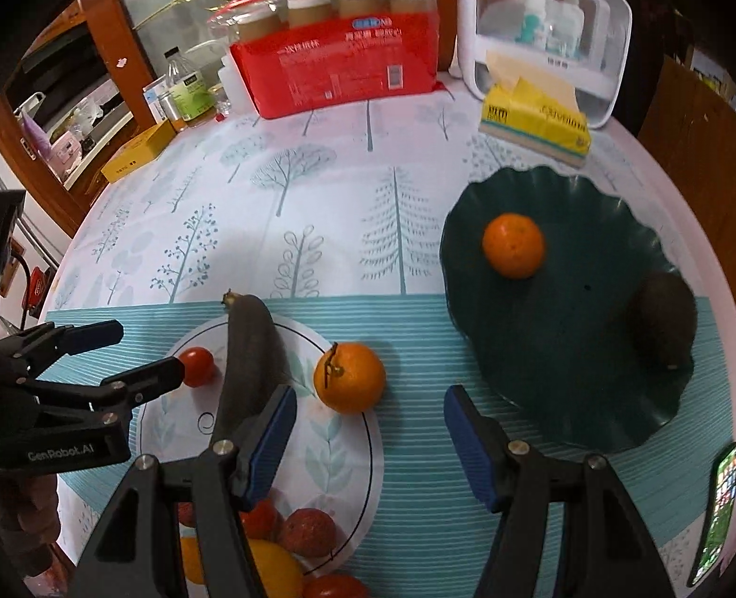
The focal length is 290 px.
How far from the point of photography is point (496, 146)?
0.273 meters

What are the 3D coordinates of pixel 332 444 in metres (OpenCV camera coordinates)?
(-0.021, 0.085, 0.153)

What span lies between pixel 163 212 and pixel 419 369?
35.8 cm

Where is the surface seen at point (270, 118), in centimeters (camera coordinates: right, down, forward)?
(-14.9, -28.2, 36.6)

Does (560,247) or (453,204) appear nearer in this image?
(560,247)

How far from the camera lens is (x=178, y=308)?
21.5 centimetres

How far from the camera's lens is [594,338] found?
0.505 ft

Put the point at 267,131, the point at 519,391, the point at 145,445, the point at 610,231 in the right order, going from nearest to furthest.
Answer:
the point at 519,391, the point at 145,445, the point at 610,231, the point at 267,131

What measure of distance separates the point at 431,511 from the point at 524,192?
0.813 ft

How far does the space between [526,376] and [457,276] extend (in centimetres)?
7.3

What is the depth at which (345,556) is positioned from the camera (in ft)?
0.384

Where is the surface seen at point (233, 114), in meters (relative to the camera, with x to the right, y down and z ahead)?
(-0.254, -0.353, 0.421)

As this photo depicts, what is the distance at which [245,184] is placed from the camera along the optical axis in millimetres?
285

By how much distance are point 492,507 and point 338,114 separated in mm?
431

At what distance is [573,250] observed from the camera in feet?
0.620

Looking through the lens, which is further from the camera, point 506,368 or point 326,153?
point 326,153

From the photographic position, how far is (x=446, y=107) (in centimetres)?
32.8

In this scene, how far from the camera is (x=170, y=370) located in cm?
12.5

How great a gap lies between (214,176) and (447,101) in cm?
33.8

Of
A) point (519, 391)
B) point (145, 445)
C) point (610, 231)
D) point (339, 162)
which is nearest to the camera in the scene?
point (519, 391)

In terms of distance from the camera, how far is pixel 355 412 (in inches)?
5.75

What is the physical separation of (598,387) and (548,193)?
16.8 centimetres

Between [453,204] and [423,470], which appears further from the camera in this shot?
[453,204]
